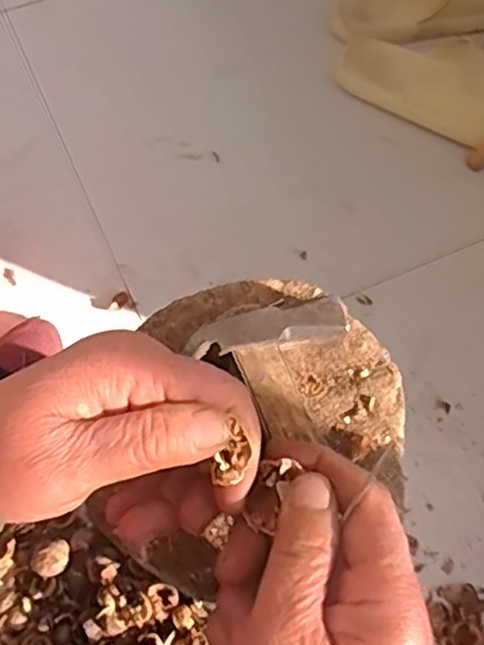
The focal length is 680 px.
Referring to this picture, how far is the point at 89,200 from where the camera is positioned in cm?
85.6

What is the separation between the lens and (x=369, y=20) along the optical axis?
990 mm

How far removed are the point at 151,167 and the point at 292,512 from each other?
70.8cm

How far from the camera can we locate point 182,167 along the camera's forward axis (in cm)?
88.7

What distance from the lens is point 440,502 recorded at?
746 mm

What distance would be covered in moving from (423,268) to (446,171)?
0.156 metres

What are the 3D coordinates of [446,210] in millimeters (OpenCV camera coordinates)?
(270, -149, 900)

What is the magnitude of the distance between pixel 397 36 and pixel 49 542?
0.827m

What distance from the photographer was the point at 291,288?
356 mm

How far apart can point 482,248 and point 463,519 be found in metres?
0.344

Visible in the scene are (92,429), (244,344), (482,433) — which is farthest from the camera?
(482,433)

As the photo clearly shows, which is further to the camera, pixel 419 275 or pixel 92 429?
pixel 419 275

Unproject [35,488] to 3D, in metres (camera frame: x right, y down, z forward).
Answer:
(-0.066, 0.053, 0.218)

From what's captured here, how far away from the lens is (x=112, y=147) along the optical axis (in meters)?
0.890

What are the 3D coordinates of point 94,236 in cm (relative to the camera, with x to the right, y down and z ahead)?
(-18.2, -10.6, 83.7)

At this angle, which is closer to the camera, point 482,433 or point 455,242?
point 482,433

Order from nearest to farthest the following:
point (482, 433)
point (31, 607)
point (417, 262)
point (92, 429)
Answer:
1. point (92, 429)
2. point (31, 607)
3. point (482, 433)
4. point (417, 262)

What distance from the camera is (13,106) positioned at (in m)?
0.922

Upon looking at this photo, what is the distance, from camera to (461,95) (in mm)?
902

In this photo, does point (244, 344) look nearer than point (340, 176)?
Yes

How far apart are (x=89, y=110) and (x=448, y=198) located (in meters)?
0.498

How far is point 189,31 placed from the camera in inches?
38.71

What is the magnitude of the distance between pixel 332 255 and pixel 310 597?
67.4 cm
